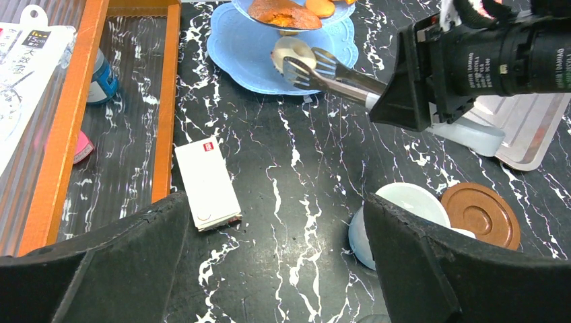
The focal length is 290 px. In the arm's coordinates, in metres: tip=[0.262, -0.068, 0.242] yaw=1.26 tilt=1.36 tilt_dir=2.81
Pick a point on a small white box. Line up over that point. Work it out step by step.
Small white box: pixel (215, 206)
Going straight down, the gripper lands at: (262, 266)
Gap right in the image: about -0.058 m
Gap up in the image: about 0.061 m
Image right, in the arm's axes = (cos(yaw), sin(yaw)) = (cos(1.26), sin(1.26)) = (0.306, 0.952)
Image up, in the arm's axes = (-sin(yaw), cos(yaw)) = (-0.952, 0.306)
Move = gap right * image right + gap up * image up = -0.058 * (0.306, 0.952) + 0.061 * (-0.952, 0.306) = (-0.076, -0.037) m
Goal = tip + move = (0.262, -0.068) + (-0.076, -0.037) = (0.186, -0.105) m
Distance to move = sqrt((-0.076)^2 + (-0.037)^2) = 0.085 m
Lined up before moving (within 0.02 m)? 0.085 >= 0.02, so no
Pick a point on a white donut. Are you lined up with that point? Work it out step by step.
White donut: pixel (292, 47)
Going straight down, the gripper lands at: (262, 266)
Gap right in the image: about 0.033 m
Gap up in the image: about 0.280 m
Image right, in the arm's axes = (cos(yaw), sin(yaw)) = (cos(1.26), sin(1.26)) = (0.306, 0.952)
Image up, in the arm's axes = (-sin(yaw), cos(yaw)) = (-0.952, 0.306)
Move = gap right * image right + gap up * image up = 0.033 * (0.306, 0.952) + 0.280 * (-0.952, 0.306) = (-0.256, 0.117) m
Goal = tip + move = (0.262, -0.068) + (-0.256, 0.117) = (0.006, 0.049) m
Distance to move = sqrt((-0.256)^2 + 0.117^2) = 0.281 m
Lined up (within 0.02 m)? 0.281 >= 0.02, so no
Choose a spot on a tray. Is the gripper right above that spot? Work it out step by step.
Tray: pixel (240, 43)
Going straight down, the gripper lands at: (262, 266)
Gap right in the image: about -0.046 m
Gap up in the image: about 0.363 m
Image right, in the arm's axes = (cos(yaw), sin(yaw)) = (cos(1.26), sin(1.26)) = (0.306, 0.952)
Image up, in the arm's axes = (-sin(yaw), cos(yaw)) = (-0.952, 0.306)
Move = gap right * image right + gap up * image up = -0.046 * (0.306, 0.952) + 0.363 * (-0.952, 0.306) = (-0.360, 0.067) m
Goal = tip + move = (0.262, -0.068) + (-0.360, 0.067) = (-0.098, -0.001) m
Distance to move = sqrt((-0.360)^2 + 0.067^2) = 0.366 m
Lined up (within 0.02 m)? 0.366 >= 0.02, so no
